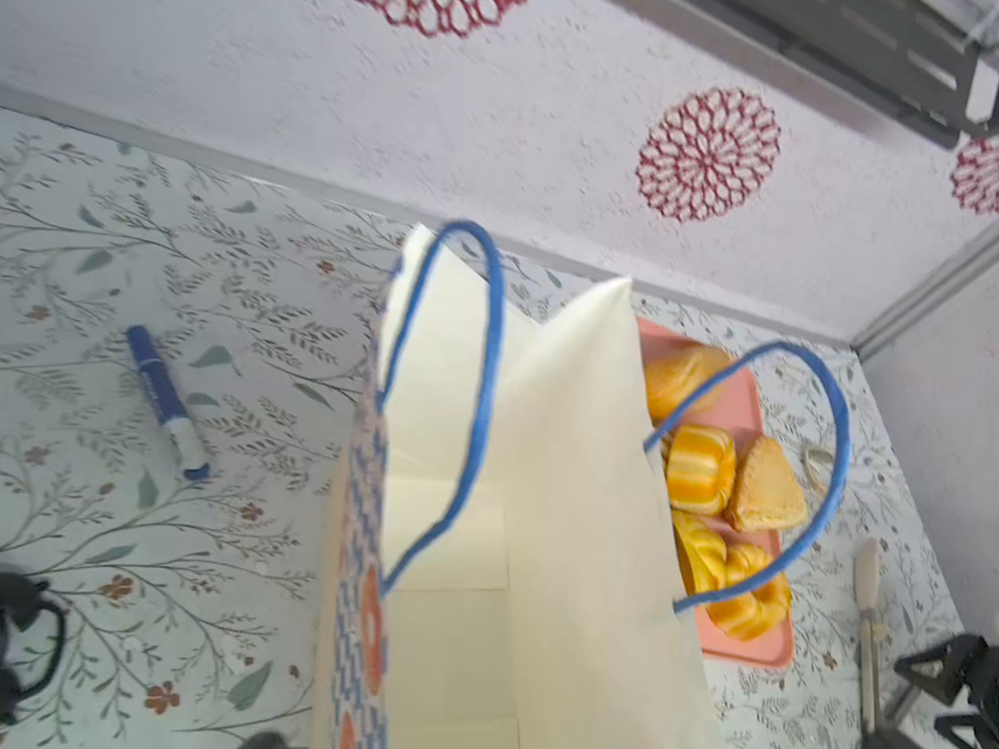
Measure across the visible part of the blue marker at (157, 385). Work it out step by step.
Actual size: about 13.2 cm
Edges: (131, 328), (203, 481)
Size in the image = sqrt((203 - 131)^2 + (481 - 328)^2) = 169 px
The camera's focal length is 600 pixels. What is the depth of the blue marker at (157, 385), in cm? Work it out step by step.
Distance = focal length * actual size / size in the image = 600 * 13.2 / 169 = 46.9 cm
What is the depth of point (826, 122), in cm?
67.5
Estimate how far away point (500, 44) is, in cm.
57.0
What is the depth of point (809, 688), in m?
0.62
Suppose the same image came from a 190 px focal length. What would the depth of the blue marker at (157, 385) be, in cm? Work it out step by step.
Distance = focal length * actual size / size in the image = 190 * 13.2 / 169 = 14.8 cm
